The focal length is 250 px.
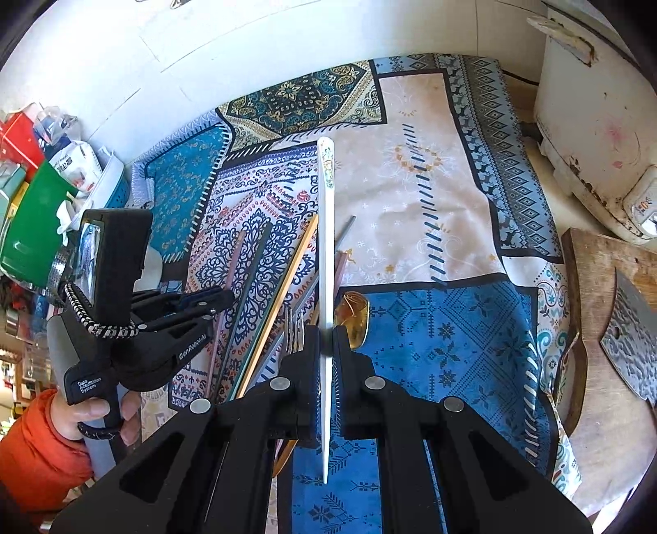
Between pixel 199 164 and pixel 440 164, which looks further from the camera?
pixel 199 164

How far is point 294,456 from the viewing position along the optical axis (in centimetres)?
17.1

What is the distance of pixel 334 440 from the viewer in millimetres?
169

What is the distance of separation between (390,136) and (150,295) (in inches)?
12.07

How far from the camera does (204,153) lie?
0.37 m

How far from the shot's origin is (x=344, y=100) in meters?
0.29

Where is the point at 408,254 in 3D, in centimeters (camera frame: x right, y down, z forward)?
(7.5, -1.5, 20.7)

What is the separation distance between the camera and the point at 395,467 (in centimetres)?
4.4

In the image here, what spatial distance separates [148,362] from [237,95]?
1.239ft

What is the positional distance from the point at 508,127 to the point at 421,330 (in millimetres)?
256

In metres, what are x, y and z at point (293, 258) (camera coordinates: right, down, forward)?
(-0.025, -0.012, 0.230)

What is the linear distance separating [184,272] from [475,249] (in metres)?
0.31

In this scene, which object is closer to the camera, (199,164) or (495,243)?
(495,243)

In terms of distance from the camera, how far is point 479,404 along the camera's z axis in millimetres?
146

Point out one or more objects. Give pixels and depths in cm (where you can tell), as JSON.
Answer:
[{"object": "white appliance", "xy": [596, 115]}, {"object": "wooden board", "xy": [591, 295]}, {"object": "white utensil", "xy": [327, 230]}, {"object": "tablecloth", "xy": [431, 205], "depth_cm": 21.5}]

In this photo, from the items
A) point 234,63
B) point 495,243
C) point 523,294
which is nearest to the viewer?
point 523,294

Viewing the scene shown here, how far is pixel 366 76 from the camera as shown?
0.849 ft

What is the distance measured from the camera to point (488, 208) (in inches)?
7.49
